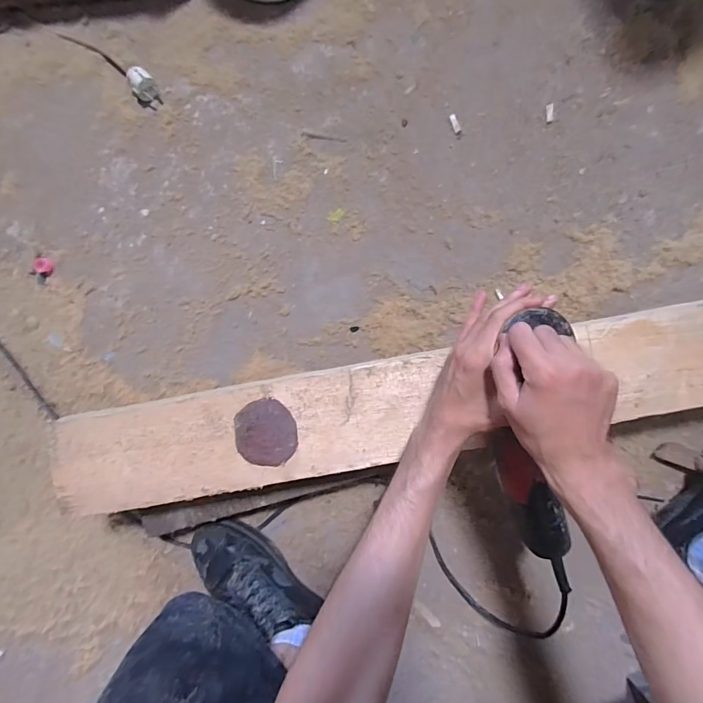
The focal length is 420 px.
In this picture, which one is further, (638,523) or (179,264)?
(179,264)

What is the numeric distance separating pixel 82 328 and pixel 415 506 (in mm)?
595

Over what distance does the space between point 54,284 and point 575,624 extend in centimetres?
93.6

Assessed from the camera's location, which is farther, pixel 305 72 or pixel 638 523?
pixel 305 72

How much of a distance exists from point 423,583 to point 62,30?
1058 mm

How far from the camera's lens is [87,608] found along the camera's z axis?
2.145 ft

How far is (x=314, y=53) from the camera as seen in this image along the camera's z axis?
661 mm

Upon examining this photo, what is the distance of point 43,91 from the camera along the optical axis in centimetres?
66.7

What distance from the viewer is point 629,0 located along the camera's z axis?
2.150ft

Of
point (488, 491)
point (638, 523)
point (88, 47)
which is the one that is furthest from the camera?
point (88, 47)

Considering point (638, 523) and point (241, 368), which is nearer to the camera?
point (638, 523)

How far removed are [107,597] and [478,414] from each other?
0.646 meters

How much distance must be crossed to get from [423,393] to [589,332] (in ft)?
0.701

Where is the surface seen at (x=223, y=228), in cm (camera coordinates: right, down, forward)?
(-20.1, -19.2, 65.5)

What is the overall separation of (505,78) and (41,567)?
1.077 metres

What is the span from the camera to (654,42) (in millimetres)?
674

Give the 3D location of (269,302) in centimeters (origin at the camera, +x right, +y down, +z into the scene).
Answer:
(-12.6, -7.6, 64.4)

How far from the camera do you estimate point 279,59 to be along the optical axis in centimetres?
66.8

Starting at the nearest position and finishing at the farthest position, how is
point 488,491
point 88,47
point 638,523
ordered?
point 638,523, point 488,491, point 88,47

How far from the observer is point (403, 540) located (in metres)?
0.351

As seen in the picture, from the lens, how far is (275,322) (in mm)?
642

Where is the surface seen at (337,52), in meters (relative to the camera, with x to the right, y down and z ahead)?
(-0.023, -0.470, 0.657)

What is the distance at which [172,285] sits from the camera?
0.650m
